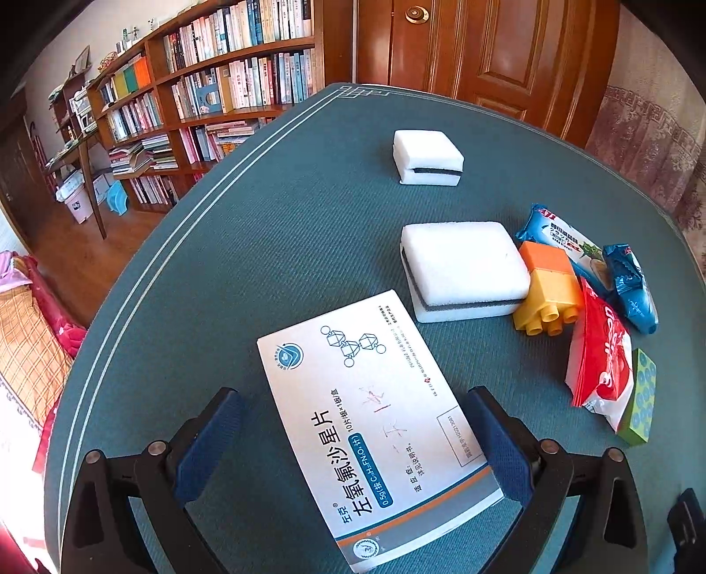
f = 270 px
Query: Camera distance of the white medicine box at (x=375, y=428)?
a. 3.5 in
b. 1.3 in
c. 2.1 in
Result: a
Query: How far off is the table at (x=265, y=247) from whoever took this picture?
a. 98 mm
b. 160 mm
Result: b
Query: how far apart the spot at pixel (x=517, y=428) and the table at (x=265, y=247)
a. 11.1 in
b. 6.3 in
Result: b
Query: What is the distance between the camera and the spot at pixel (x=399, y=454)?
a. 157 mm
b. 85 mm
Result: b
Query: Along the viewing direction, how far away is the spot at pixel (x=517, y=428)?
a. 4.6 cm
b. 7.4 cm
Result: b
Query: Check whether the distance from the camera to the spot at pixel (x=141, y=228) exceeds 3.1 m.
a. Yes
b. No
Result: b
